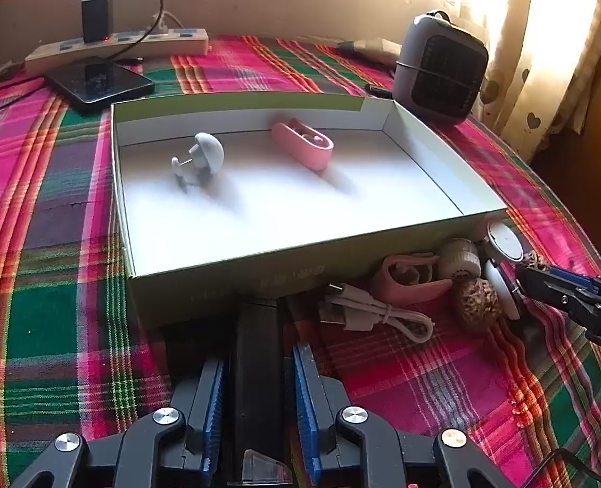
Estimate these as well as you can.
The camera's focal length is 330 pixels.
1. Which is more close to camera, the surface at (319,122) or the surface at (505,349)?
surface at (505,349)
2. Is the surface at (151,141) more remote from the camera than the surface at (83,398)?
yes
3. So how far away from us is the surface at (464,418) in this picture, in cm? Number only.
12.8
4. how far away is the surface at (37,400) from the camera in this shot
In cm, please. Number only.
8.6
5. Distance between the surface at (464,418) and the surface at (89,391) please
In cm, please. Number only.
16.7
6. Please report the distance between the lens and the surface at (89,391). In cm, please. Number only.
9.7
